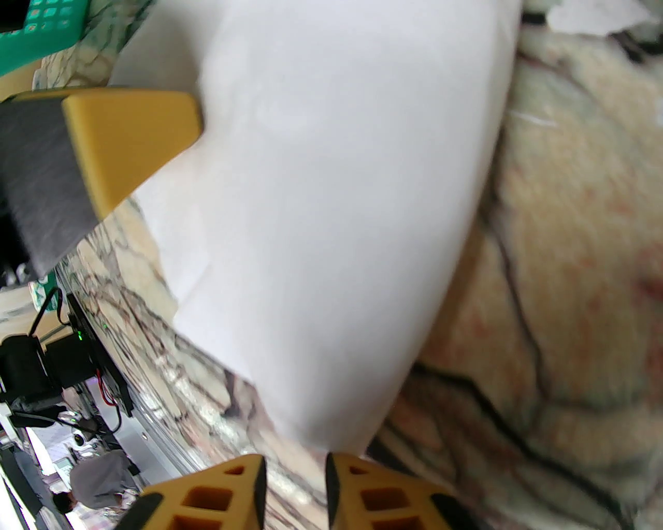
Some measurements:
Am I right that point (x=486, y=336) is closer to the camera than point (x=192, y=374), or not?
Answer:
yep
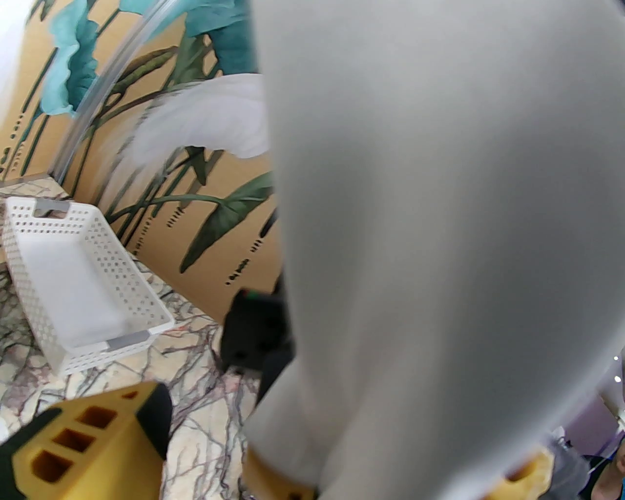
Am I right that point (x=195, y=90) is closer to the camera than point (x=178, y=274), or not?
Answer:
yep
